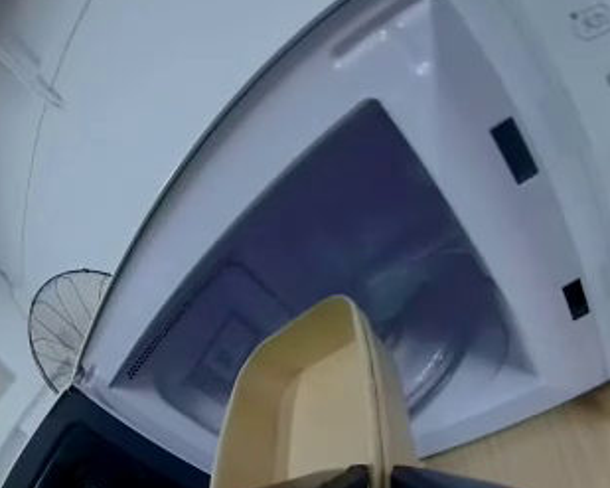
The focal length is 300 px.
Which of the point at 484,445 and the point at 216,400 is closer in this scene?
the point at 484,445

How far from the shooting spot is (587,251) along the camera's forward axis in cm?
9.3

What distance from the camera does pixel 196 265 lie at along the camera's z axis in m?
0.153

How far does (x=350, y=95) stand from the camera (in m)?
0.108

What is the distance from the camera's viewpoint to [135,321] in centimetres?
18.1

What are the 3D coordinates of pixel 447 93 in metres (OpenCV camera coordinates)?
(0.047, -0.056, 0.098)

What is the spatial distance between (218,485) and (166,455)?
117 millimetres

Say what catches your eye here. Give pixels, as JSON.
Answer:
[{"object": "standing fan", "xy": [70, 328]}]

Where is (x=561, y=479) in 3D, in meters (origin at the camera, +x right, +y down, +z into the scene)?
(0.159, 0.142, 0.104)

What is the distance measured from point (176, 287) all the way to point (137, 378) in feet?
0.532

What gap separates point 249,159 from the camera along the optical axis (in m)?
0.125

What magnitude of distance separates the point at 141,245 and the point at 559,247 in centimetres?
20.1

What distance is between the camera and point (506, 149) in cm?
9.9

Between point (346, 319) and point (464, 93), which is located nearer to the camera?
point (464, 93)

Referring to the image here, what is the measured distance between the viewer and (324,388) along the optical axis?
7.42 inches

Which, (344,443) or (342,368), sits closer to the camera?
(344,443)

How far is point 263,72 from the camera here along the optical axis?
0.110m

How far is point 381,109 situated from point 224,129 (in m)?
0.060
